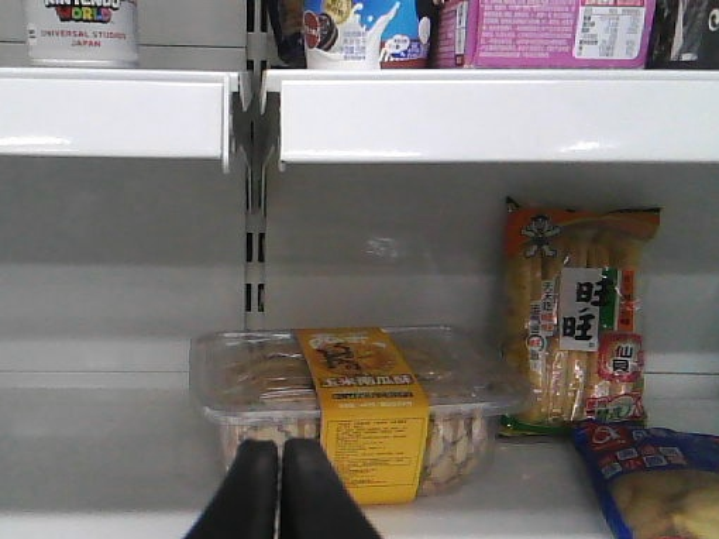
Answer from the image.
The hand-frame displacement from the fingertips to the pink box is 3.8 inches to the right, 3.0 inches up and 9.7 inches forward.
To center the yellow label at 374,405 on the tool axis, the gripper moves 2.5 inches to the right and 5.9 inches down.
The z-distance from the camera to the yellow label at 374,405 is 18.1 inches.
